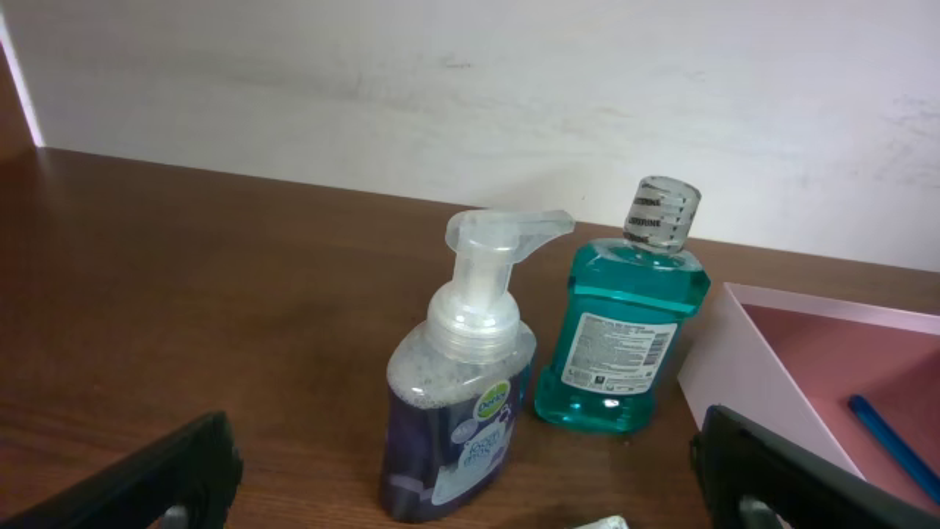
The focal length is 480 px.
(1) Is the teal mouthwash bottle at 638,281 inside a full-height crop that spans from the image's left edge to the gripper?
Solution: no
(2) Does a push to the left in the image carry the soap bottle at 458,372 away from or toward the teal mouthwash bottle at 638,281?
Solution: away from
